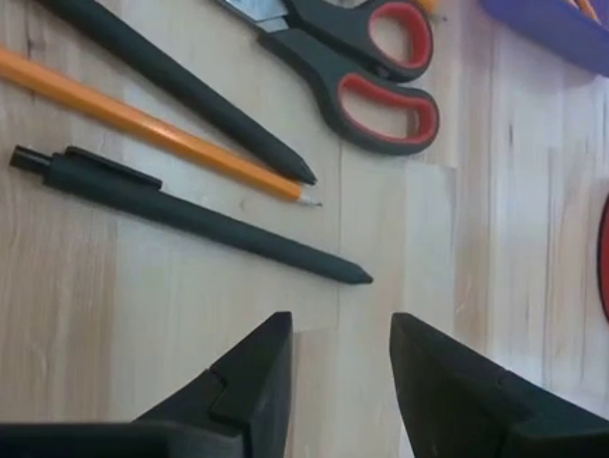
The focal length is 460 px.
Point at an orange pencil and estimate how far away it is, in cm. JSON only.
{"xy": [32, 80], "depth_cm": 12.7}
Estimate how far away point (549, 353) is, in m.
0.334
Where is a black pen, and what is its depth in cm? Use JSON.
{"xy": [79, 172], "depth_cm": 13.2}
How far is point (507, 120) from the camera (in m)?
0.287
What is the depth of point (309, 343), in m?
0.195
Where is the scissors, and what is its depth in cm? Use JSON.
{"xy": [316, 33], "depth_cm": 18.4}
